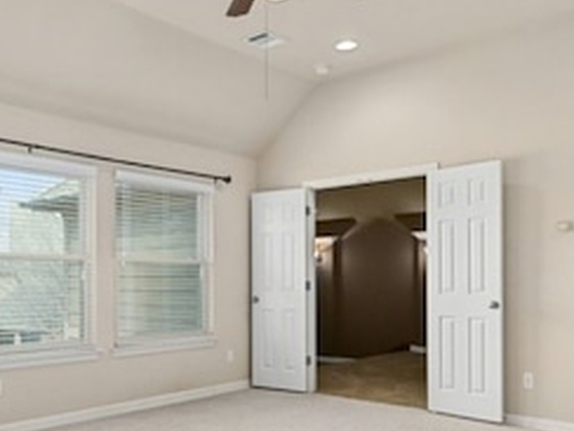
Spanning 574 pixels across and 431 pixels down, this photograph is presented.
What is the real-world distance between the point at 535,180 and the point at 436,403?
205 centimetres

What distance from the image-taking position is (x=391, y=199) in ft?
30.3

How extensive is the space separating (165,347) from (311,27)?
3.14 meters

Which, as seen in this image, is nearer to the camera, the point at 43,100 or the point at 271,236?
the point at 43,100

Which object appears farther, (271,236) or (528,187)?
(271,236)

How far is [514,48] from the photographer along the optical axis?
567 centimetres

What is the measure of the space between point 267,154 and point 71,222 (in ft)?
8.46

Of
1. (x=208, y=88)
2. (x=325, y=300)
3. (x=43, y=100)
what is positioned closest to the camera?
(x=43, y=100)

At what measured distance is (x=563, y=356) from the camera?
5.17 m

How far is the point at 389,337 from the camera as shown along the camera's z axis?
11.1 m

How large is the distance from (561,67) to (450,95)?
87cm

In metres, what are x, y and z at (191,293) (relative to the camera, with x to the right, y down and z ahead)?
(-1.03, 0.83, 6.46)

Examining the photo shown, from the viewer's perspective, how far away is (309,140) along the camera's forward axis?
269 inches

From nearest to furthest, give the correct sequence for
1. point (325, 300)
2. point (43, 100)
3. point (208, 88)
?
point (43, 100) → point (208, 88) → point (325, 300)

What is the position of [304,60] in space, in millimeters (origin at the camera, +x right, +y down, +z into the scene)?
(111, -1393, 6054)

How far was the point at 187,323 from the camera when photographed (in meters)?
6.39

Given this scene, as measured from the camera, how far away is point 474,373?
5464 millimetres

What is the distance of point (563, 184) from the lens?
5345 mm

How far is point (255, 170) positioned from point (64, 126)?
249 cm

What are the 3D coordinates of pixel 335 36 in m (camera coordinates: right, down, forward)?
(0.35, -1.45, 5.52)

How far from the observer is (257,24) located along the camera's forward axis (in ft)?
17.1

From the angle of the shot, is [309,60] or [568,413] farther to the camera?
[309,60]

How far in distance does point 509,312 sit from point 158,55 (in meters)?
3.59
